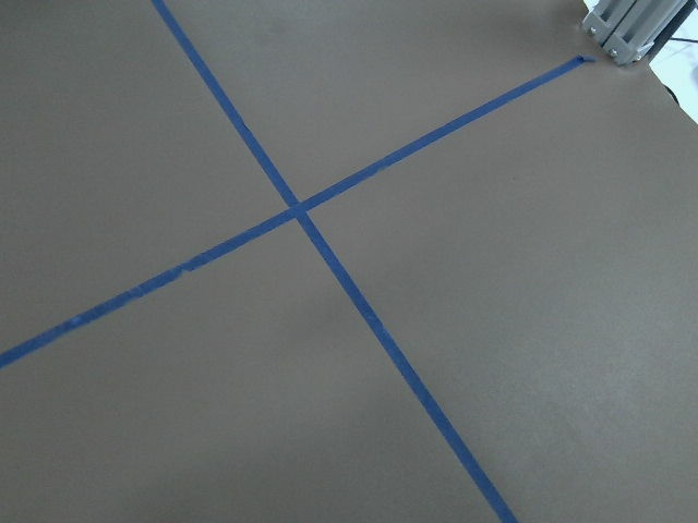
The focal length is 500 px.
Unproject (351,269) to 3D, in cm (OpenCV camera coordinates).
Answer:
(0.1, 0.8, 40.6)

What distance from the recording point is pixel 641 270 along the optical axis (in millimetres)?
438

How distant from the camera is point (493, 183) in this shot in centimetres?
45.3

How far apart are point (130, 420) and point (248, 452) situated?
0.084 meters

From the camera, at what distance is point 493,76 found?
50.0 centimetres

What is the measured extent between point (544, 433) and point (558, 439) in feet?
0.037

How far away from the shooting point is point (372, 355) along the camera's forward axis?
38.2cm

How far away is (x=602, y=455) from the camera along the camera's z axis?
37.4 centimetres

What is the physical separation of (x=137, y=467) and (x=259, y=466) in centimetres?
7.9

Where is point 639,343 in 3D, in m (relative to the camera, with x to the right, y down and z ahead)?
(0.236, 0.069, 0.411)

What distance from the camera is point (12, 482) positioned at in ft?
1.058

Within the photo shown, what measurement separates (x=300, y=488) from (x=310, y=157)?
0.264 metres

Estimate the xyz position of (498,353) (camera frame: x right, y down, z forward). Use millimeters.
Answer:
(116, 73, 394)

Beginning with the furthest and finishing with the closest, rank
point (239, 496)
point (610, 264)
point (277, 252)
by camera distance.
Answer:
point (610, 264) > point (277, 252) > point (239, 496)

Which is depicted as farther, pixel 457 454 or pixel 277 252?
pixel 277 252

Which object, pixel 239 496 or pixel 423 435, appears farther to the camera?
pixel 423 435

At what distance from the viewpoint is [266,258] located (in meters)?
0.401

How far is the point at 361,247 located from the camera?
414mm

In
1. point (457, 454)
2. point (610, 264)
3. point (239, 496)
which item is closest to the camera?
point (239, 496)

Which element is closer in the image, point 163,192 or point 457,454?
point 457,454

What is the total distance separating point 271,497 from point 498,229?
0.911 ft

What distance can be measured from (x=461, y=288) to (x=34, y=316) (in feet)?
1.059

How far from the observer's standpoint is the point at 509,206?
0.446 metres
